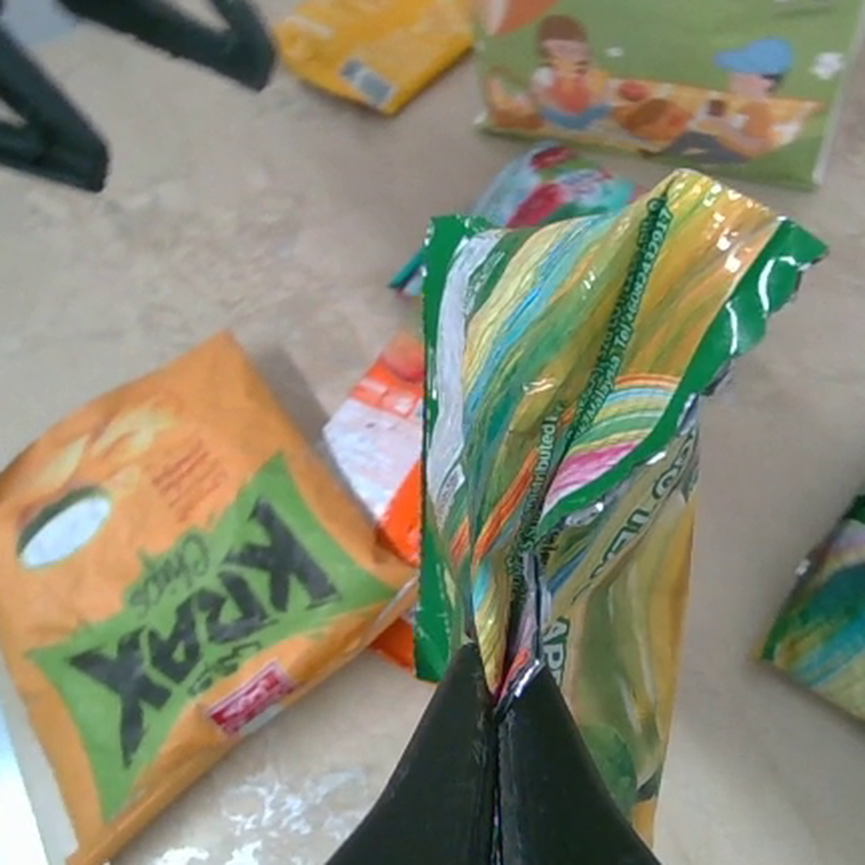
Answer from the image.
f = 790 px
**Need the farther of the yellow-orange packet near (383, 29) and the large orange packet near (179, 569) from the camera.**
the yellow-orange packet

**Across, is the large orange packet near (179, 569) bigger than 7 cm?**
yes

